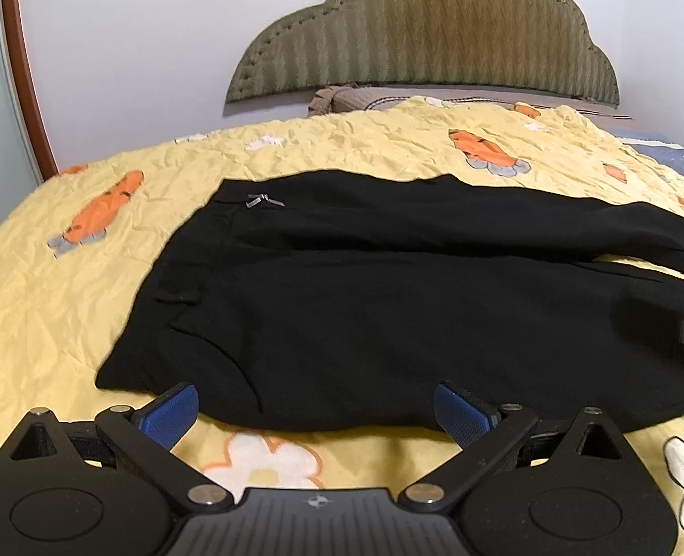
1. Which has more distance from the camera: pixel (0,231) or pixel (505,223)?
Pixel (0,231) is further.
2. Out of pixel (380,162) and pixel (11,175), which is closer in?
Should be pixel (380,162).
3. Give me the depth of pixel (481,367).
Its depth is about 8.4 in.
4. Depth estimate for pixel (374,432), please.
Estimated at 7.4 in.
